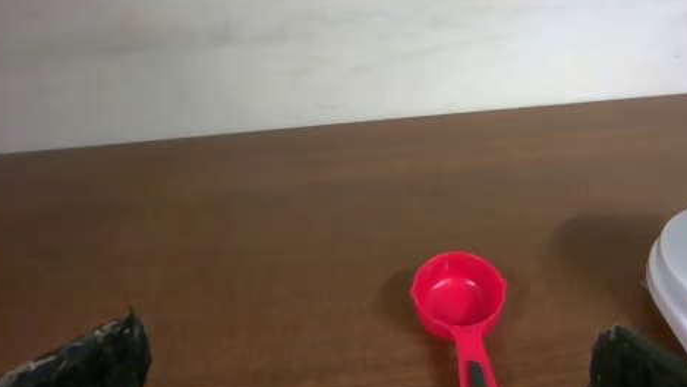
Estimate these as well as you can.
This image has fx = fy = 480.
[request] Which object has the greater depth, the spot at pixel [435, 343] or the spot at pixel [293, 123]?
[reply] The spot at pixel [293, 123]
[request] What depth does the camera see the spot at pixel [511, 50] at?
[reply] 56.9 centimetres
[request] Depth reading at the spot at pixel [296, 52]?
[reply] 57.9 centimetres
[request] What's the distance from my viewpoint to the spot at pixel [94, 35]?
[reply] 57.8 centimetres
